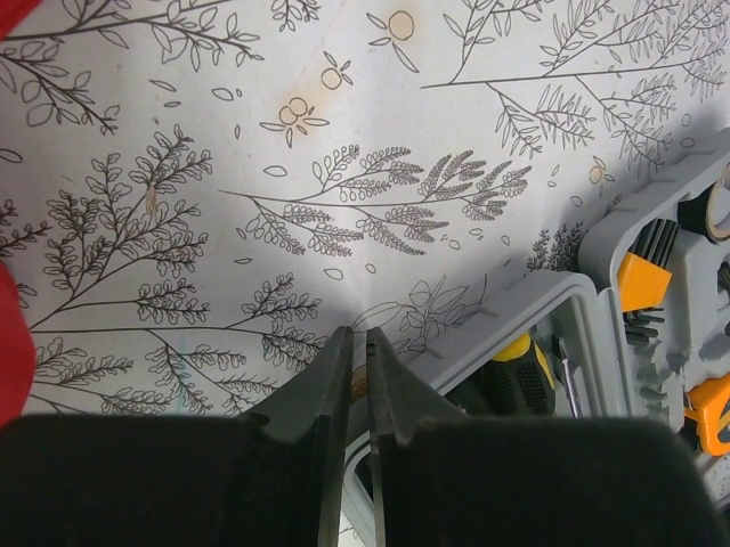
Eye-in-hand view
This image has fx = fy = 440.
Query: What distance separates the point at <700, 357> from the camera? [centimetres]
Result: approximately 24.0 centimetres
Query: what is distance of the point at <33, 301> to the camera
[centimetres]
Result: approximately 10.6 centimetres
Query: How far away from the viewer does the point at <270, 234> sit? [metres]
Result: approximately 0.128 metres
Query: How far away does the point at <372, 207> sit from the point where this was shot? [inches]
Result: approximately 5.6 inches
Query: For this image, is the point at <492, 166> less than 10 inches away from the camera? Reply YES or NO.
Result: YES
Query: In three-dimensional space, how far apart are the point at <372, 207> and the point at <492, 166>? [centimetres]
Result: approximately 5.0 centimetres
